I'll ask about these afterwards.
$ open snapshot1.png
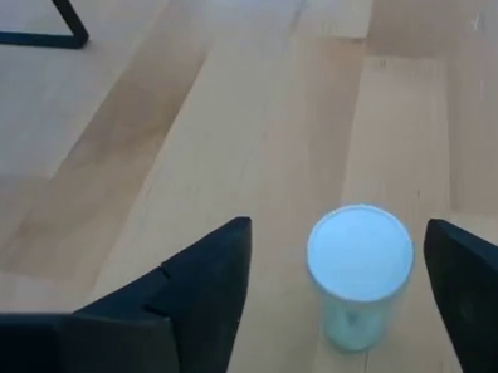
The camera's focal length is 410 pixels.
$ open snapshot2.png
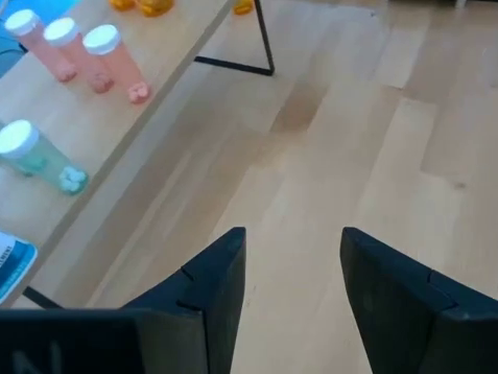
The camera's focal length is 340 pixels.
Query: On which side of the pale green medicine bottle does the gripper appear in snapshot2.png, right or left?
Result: right
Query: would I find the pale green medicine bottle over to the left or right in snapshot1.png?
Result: right
